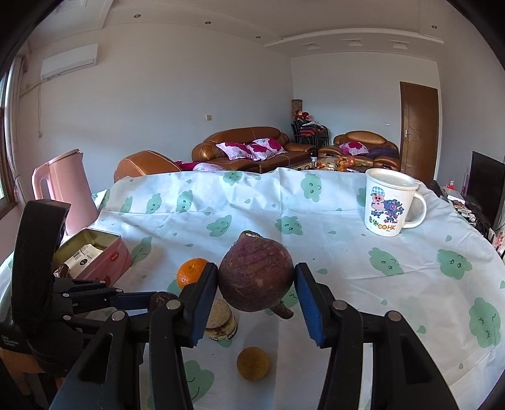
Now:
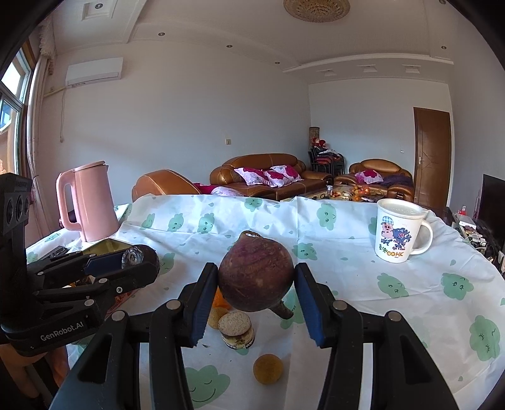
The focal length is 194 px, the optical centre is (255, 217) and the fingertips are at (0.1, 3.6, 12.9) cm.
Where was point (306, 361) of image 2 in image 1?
[295, 352]
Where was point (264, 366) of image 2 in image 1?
[248, 361]
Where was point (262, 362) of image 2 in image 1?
[246, 356]
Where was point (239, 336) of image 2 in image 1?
[218, 328]
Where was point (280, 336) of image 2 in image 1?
[265, 324]
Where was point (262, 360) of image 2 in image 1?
[245, 354]
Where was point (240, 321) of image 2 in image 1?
[219, 310]
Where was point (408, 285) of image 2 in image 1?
[402, 261]
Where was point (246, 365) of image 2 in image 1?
[229, 359]
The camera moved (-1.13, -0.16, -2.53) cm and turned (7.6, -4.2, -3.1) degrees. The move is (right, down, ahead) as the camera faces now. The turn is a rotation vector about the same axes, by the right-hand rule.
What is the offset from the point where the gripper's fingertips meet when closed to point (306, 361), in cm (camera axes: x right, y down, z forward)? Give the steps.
In image 1: (295, 352)
Lens distortion: too large to triangulate
Depth by eye ≈ 14.0 cm
Right of the camera ≈ 4.8 cm
Down from the camera ≈ 13.5 cm
Offset = (right, down, depth) − fingertips = (4.8, 13.5, 14.0) − (0.1, 3.6, 12.9) = (4.7, 9.9, 1.1) cm
Between the fingers? no
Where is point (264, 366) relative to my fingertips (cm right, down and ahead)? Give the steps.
In image 1: (248, 361)
Lens distortion: too large to triangulate
Depth by eye ≈ 12.7 cm
Right of the camera ≈ 0.8 cm
Down from the camera ≈ 12.5 cm
Offset = (right, down, depth) − fingertips = (0.8, 12.5, 12.7) − (0.1, 3.6, 12.9) = (0.7, 8.9, -0.2) cm
Between the fingers? no
